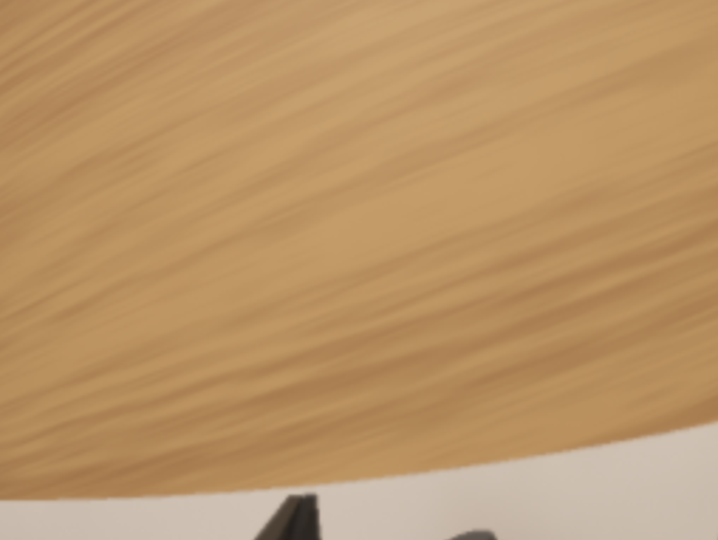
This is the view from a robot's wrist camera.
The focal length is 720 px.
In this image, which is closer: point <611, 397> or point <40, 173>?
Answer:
point <611, 397>
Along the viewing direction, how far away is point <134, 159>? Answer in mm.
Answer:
148
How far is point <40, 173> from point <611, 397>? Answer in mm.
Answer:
132
